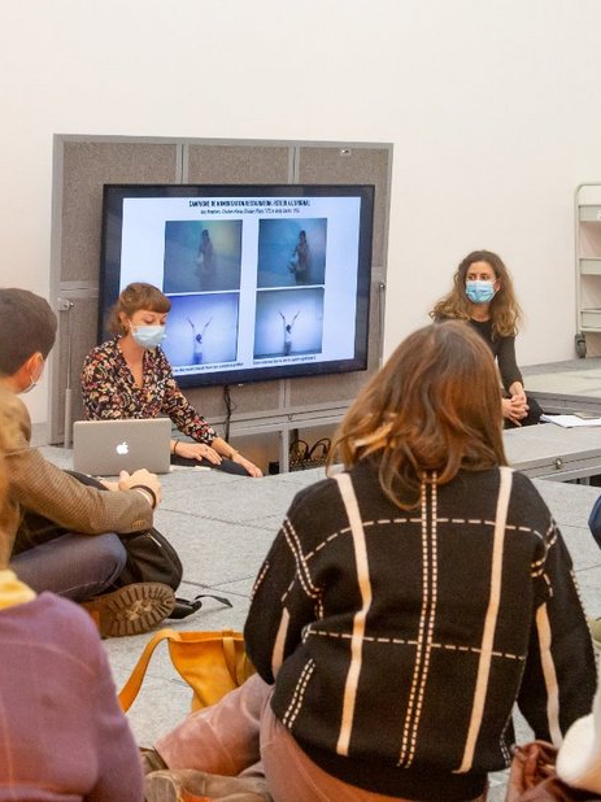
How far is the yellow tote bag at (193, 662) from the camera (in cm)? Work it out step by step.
Endpoints: (129, 674), (253, 671)
Actual size ≈ 22.9 cm
Size in the image = √((253 - 129)² + (674 - 671)²) = 124 px
Focal length ≈ 1590 px
Depth = focal length × actual size / size in the image = 1590 × 22.9 / 124 = 293.6 cm
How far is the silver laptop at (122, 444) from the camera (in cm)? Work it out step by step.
Endpoints: (72, 451), (171, 447)
Actual size ≈ 36.0 cm
Size in the image = √((171 - 72)² + (451 - 447)²) = 99 px
Depth = focal length × actual size / size in the image = 1590 × 36.0 / 99 = 578.2 cm
